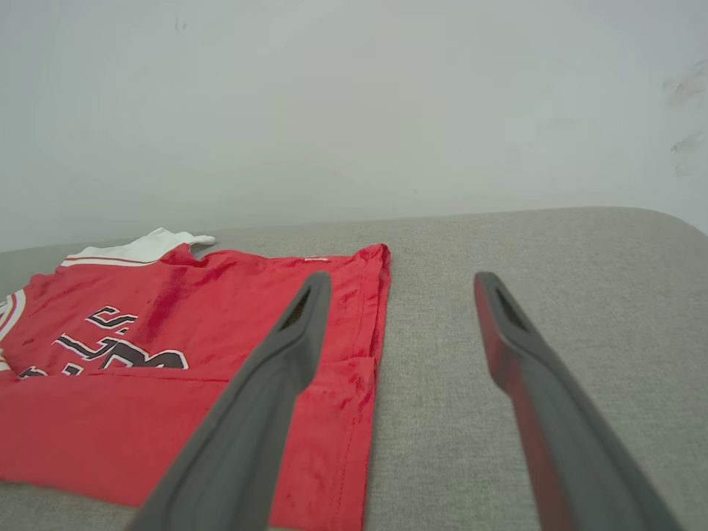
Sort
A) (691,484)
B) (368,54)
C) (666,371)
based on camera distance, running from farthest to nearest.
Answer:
(368,54) > (666,371) > (691,484)

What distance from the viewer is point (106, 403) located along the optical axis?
0.896 feet

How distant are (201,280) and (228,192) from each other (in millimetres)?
327

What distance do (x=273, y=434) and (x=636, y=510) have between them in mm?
60

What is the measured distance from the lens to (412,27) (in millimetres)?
478

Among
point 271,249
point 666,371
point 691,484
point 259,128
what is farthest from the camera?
point 259,128

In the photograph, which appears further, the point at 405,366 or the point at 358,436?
the point at 405,366

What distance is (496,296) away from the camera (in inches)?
3.56

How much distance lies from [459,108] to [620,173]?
0.960ft

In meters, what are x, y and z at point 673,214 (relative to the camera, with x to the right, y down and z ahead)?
(0.561, -0.090, 0.559)

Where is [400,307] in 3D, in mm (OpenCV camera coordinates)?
(40, 36, 308)

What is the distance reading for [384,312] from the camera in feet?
0.984

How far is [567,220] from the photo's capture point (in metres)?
0.400

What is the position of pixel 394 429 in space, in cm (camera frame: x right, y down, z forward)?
(2.5, 10.1, 22.0)

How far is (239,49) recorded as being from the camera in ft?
1.733

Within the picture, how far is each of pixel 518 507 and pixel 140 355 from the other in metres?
0.289

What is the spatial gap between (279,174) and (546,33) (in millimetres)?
453

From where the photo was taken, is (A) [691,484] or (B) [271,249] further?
(B) [271,249]

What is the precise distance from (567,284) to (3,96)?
2.892ft

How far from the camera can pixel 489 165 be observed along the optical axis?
56.5 cm

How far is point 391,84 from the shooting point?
0.522 meters

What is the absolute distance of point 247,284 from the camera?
0.368m

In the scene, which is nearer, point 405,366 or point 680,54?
point 405,366
